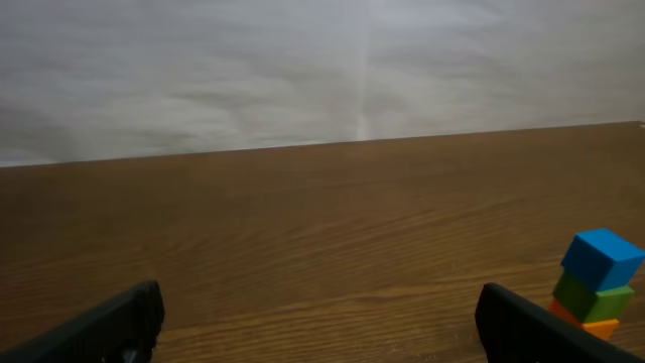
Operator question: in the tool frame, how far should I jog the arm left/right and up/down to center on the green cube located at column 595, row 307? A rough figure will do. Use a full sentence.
Aligning the claw with the green cube located at column 595, row 307 in the tool frame takes 179mm right and 95mm down.

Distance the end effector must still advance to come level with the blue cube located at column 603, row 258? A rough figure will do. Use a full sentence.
In the pointing direction, the distance still to close between the jaws and the blue cube located at column 603, row 258 is 102mm.

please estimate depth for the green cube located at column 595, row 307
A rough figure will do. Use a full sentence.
The green cube located at column 595, row 307 has a depth from the camera of 214mm.

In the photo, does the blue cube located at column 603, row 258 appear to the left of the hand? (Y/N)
N

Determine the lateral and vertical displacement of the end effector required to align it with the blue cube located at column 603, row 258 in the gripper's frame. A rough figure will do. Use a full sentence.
The in-plane displacement from the gripper axis to the blue cube located at column 603, row 258 amounts to 175mm right and 60mm down.

